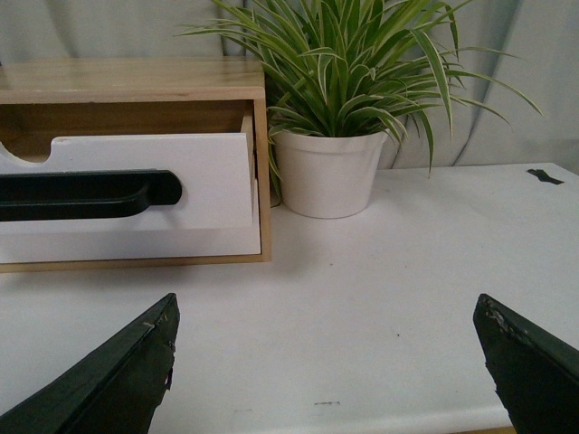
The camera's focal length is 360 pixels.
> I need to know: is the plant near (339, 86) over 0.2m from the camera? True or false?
true
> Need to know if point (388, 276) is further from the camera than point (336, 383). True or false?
true
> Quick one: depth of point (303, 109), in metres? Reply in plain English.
The scene depth at point (303, 109) is 0.483m.
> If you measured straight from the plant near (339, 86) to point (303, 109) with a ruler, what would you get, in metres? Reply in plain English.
A straight line from the plant near (339, 86) to point (303, 109) would be 0.063m long.
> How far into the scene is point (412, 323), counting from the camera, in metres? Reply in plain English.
Point (412, 323) is at a depth of 0.365m.
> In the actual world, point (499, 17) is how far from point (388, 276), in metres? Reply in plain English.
Between point (499, 17) and point (388, 276), the distance is 0.452m.
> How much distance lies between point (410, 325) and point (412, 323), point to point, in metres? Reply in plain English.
The 3D distance between point (410, 325) and point (412, 323) comes to 0.004m.
